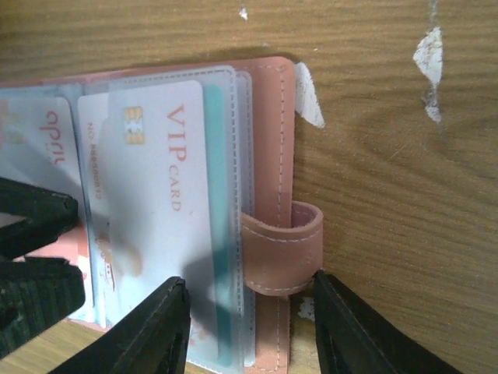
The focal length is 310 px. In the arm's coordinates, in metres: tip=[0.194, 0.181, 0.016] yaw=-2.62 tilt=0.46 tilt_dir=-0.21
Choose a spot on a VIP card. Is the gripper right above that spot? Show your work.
VIP card: pixel (156, 195)
Going straight down, the gripper lands at: (251, 293)
Error right in the image ≈ -0.030 m
Error up in the image ≈ 0.031 m
Image right, in the arm's axes = (cos(yaw), sin(yaw)) = (cos(-2.62), sin(-2.62)) = (-0.867, -0.498)
Image up, in the arm's axes = (-sin(yaw), cos(yaw)) = (0.498, -0.867)
Move = error right · image right + error up · image up = -0.030 · (-0.867, -0.498) + 0.031 · (0.498, -0.867) = (0.041, -0.012) m
Goal = tip + move = (0.194, 0.181) + (0.041, -0.012) = (0.235, 0.169) m
Length of the move = √(0.041² + (-0.012)²) = 0.043 m
Lined up (within 0.02 m)? 0.043 ≥ 0.02, so no
